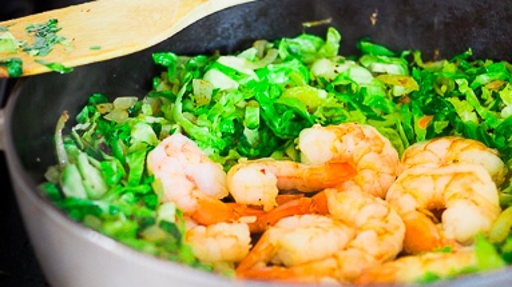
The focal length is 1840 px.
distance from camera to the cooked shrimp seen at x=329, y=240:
77.8 centimetres
